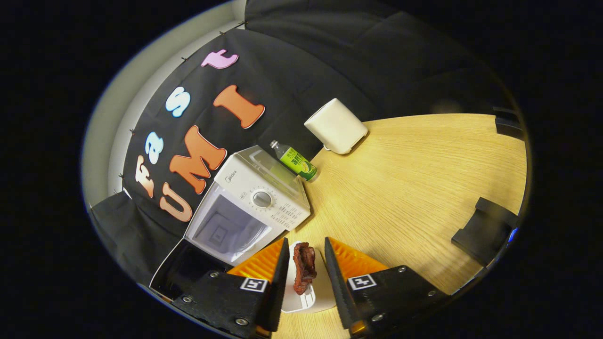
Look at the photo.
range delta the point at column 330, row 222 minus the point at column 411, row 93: -18 cm.
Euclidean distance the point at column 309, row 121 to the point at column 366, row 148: 17 cm.
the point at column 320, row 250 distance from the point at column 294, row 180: 27 cm.
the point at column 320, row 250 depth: 24 cm.
